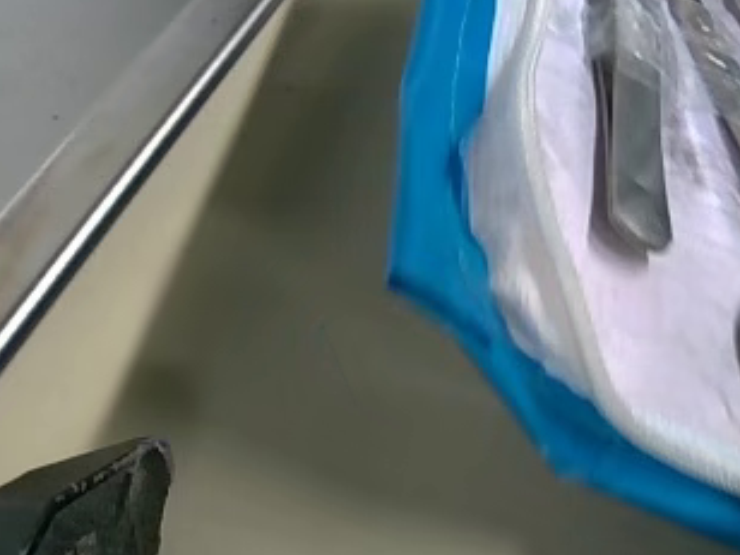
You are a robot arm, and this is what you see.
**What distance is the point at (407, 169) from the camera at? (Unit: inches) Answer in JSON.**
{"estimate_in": 3.8}

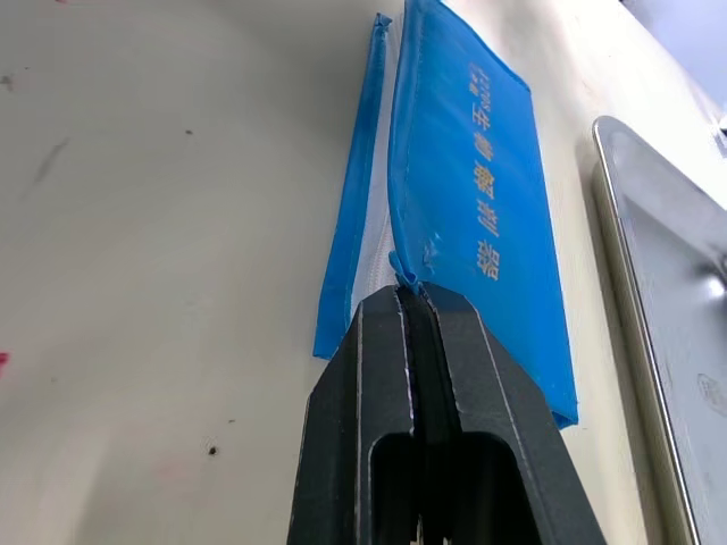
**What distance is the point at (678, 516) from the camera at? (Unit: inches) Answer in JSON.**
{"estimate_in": 6.1}

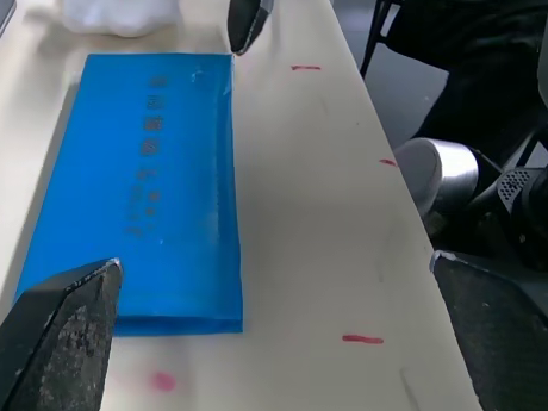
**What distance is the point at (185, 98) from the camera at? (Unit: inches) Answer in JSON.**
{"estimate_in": 9.6}

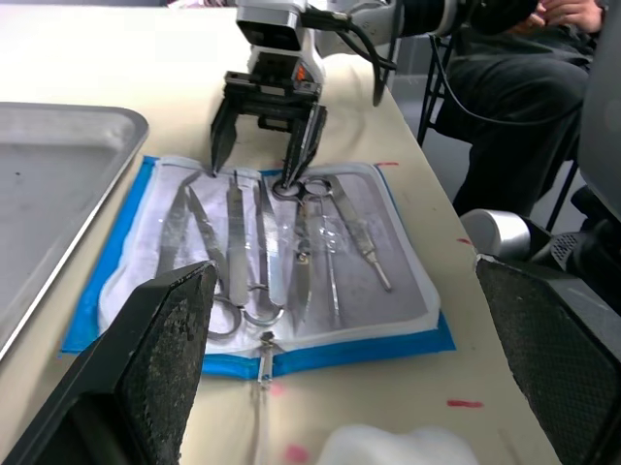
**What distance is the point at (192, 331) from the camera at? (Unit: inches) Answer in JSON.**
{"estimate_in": 3.2}

